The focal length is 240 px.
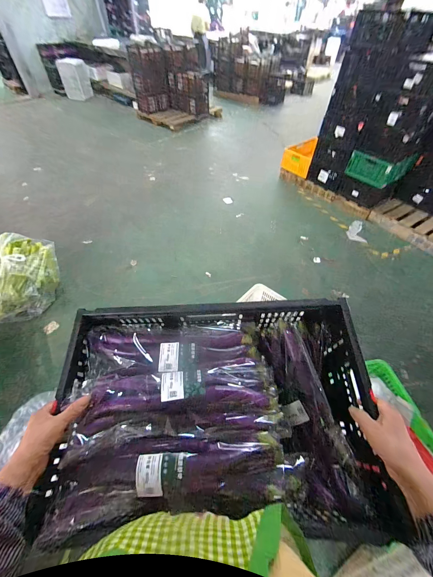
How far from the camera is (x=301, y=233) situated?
275.8 centimetres

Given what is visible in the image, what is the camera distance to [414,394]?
1.86m

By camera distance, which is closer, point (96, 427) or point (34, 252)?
point (96, 427)

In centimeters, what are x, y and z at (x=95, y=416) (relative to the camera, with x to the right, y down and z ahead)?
(-21.3, 22.6, 43.1)

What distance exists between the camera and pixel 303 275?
7.671 feet

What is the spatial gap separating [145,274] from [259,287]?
106.3 centimetres

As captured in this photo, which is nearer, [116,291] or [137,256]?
[116,291]

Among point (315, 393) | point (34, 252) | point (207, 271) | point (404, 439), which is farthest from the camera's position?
point (207, 271)

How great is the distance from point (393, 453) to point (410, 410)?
1124 millimetres

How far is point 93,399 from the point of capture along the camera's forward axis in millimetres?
447

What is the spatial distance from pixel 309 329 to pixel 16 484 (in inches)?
23.71

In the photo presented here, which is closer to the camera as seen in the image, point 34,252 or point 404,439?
point 404,439

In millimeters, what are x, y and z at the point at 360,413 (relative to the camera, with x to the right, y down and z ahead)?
(251, 218, 424)

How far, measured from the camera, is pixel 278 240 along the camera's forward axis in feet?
8.68

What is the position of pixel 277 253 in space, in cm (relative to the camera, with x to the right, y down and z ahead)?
(62.9, -36.4, 251.3)

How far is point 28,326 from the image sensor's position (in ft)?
5.89

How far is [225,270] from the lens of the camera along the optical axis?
92.86 inches

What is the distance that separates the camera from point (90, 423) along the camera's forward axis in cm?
42.6

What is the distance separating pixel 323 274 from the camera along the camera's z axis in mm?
2298

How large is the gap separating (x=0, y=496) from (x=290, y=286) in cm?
228.9

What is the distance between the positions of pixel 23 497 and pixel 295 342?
544 millimetres

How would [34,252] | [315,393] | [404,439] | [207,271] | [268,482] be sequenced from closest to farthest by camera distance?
[404,439] → [268,482] → [315,393] → [34,252] → [207,271]

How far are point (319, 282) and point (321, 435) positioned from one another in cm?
197.6
